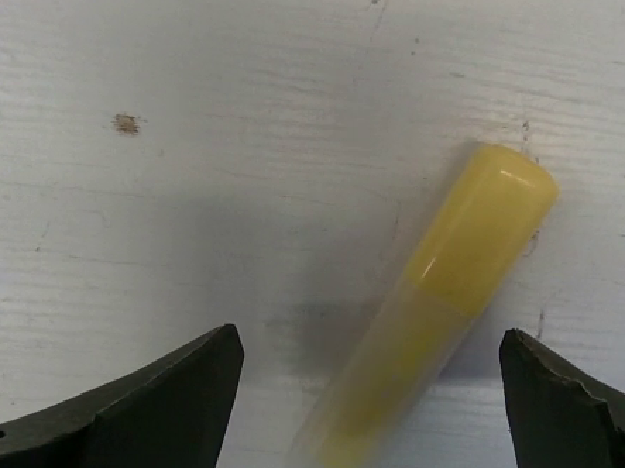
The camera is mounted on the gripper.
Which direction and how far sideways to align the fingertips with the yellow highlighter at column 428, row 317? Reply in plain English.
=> 1.5 centimeters right to line up with the yellow highlighter at column 428, row 317.
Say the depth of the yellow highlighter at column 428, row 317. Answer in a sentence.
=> The yellow highlighter at column 428, row 317 sits about 14.3 centimeters away.
